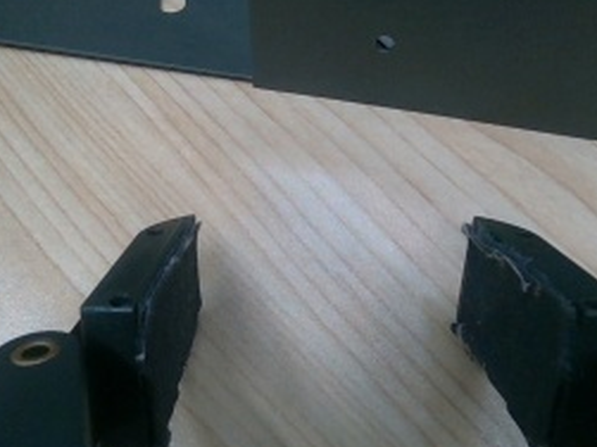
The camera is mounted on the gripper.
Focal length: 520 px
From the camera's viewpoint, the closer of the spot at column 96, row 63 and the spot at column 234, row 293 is the spot at column 234, row 293.
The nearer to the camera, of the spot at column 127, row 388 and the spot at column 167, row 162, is the spot at column 127, row 388.
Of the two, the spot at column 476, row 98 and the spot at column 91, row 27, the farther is the spot at column 91, row 27.
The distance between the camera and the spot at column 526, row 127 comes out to 0.136 m.
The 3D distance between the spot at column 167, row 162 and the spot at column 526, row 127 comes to 0.092 m.
